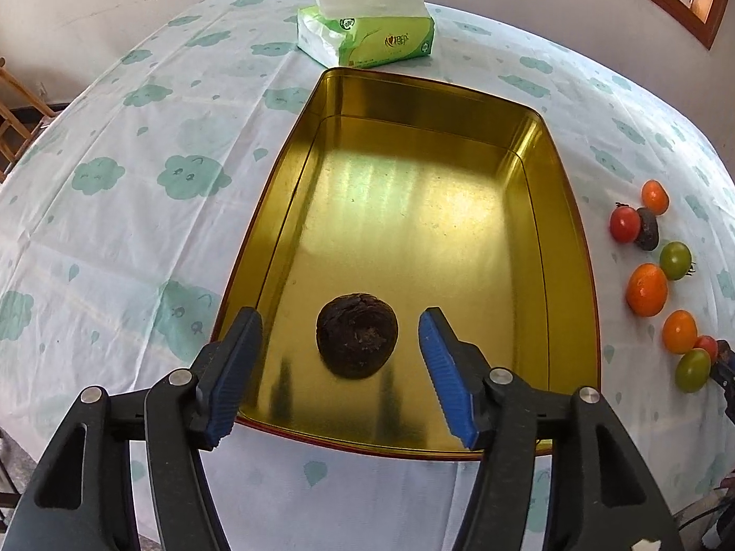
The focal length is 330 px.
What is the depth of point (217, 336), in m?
0.119
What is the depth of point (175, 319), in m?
0.166
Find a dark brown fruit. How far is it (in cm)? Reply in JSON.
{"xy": [357, 342], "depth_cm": 14.0}
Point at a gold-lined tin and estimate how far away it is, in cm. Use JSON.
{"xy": [448, 220], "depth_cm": 21.0}
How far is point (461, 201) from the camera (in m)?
0.220
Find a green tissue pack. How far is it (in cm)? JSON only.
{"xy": [366, 26], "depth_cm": 27.7}
